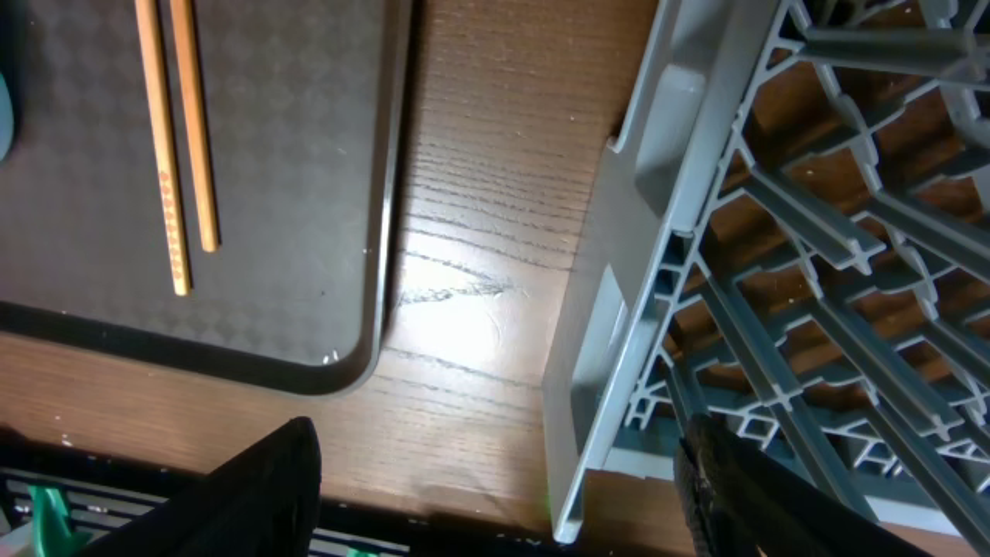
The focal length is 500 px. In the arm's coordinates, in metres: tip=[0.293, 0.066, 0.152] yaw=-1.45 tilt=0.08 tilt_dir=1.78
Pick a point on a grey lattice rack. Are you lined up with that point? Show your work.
Grey lattice rack: at (621, 401)
Where the gripper would land: (520, 204)
Offset right in the picture ≈ 0.038 m
Offset up in the picture ≈ -0.036 m
Picture right, in the arm's axes = (cos(yaw), sin(yaw)) = (cos(-1.45), sin(-1.45)) = (0.121, -0.993)
Picture up, in the arm's axes = (-sin(yaw), cos(yaw)) = (0.993, 0.121)
Move = offset right × picture right + offset up × picture up = 0.038 × (0.121, -0.993) + (-0.036) × (0.993, 0.121) = (-0.031, -0.042) m
New position = tip + move = (0.293, 0.066) + (-0.031, -0.042) = (0.262, 0.024) m
Length of the move = √((-0.031)² + (-0.042)²) = 0.052 m
Lined up (within 0.02 m)? 0.052 ≥ 0.02, so no
